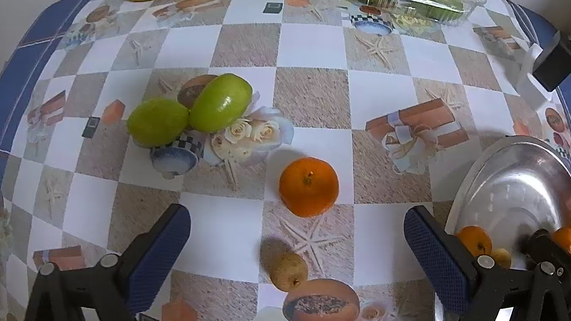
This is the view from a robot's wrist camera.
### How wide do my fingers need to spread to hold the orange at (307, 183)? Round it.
4 cm

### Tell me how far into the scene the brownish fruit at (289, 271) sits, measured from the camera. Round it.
14 cm

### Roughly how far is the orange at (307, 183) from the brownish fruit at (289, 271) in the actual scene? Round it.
6 cm

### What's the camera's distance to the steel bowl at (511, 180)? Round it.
18 cm

